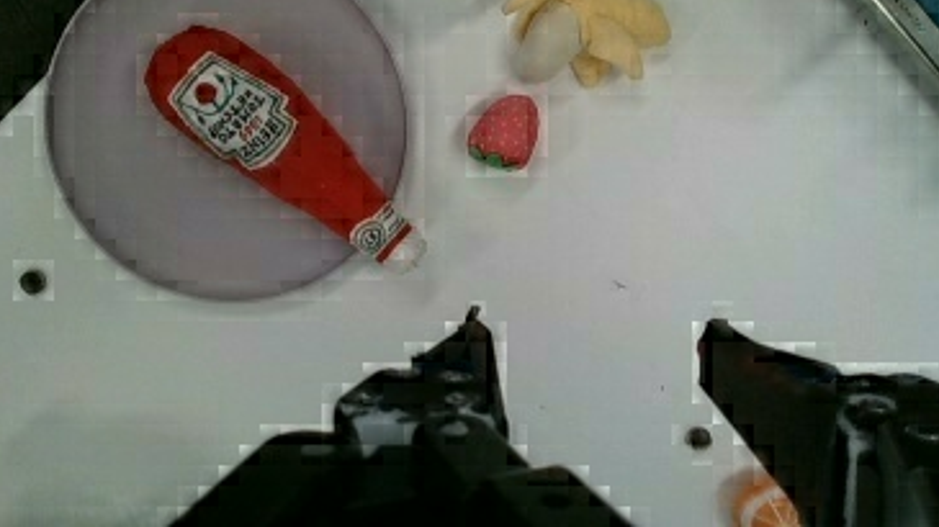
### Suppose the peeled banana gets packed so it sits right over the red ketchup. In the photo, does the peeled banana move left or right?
Left.

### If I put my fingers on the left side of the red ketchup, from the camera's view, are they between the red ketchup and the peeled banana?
No.

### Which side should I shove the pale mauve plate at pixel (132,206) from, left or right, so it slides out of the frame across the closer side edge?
Right.

